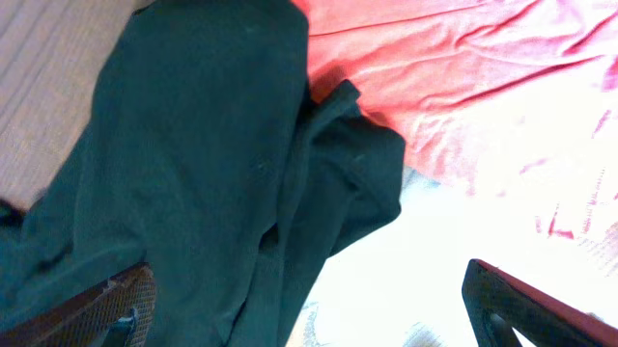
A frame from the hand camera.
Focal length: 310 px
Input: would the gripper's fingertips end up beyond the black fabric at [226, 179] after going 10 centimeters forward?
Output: no
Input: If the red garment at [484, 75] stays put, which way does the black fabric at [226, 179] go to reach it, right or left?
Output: right
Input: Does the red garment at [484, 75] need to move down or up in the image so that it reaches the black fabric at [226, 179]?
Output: down
